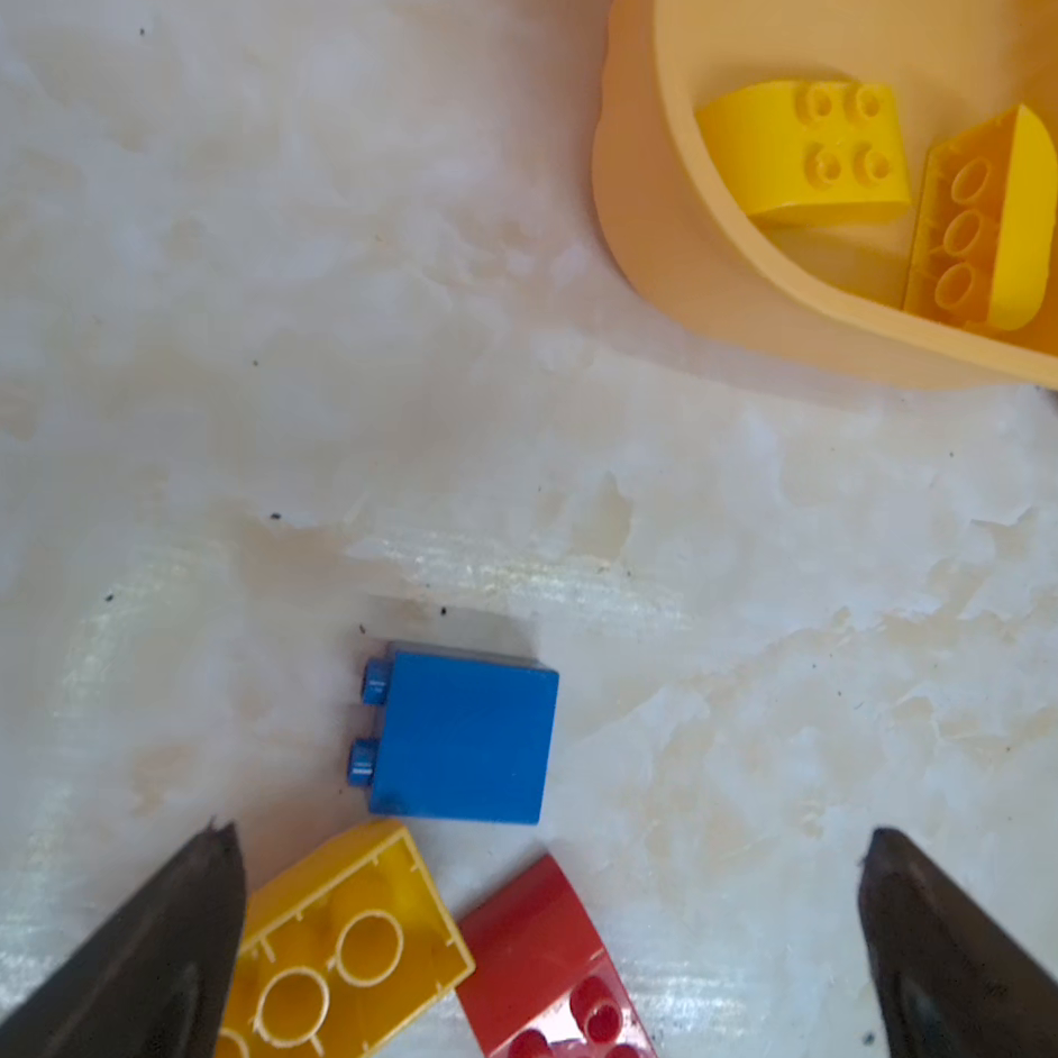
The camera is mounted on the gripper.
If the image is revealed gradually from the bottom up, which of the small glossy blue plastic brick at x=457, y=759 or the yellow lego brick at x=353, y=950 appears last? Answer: the small glossy blue plastic brick
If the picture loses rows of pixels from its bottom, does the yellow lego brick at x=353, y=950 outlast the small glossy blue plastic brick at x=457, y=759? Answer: no
